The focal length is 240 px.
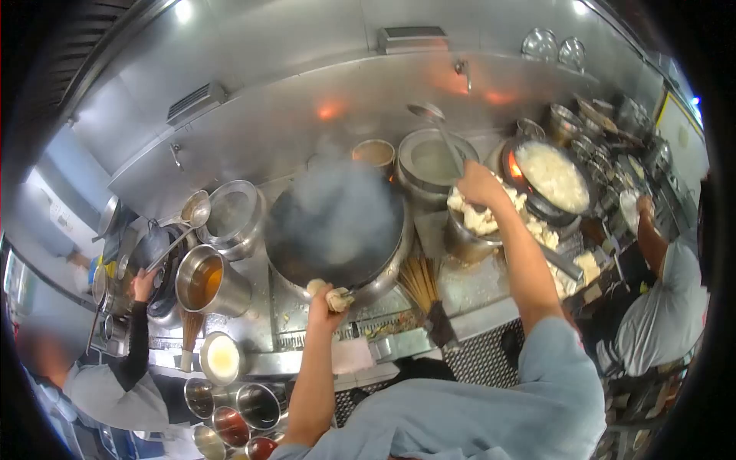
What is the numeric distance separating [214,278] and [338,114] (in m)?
0.819

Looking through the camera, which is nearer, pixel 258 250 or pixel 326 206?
pixel 326 206

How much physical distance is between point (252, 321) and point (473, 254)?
78.1 centimetres

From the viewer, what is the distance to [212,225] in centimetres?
85.8

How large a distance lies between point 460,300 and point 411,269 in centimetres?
19.5

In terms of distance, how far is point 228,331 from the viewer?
722mm

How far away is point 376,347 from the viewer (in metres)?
0.597

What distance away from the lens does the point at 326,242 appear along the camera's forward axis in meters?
0.659

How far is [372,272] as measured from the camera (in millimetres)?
623

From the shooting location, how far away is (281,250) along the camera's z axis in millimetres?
676

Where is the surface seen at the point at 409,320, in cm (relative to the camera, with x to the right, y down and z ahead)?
(16.8, 28.2, 70.7)

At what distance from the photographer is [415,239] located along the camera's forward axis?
2.689 feet

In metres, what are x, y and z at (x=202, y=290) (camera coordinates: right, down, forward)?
(-0.559, 0.210, 0.697)

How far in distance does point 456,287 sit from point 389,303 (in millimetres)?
226

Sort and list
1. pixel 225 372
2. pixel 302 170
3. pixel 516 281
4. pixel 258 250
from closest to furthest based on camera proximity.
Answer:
pixel 516 281 → pixel 225 372 → pixel 302 170 → pixel 258 250

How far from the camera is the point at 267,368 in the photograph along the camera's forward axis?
2.149ft

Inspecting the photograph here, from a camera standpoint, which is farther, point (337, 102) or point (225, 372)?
point (337, 102)

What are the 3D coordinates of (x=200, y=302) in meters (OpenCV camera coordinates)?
(-0.569, 0.254, 0.689)

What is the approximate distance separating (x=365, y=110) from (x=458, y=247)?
0.701 m

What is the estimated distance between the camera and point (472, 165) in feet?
1.214

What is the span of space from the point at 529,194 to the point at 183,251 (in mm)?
1428

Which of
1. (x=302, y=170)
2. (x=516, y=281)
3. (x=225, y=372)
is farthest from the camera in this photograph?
(x=302, y=170)
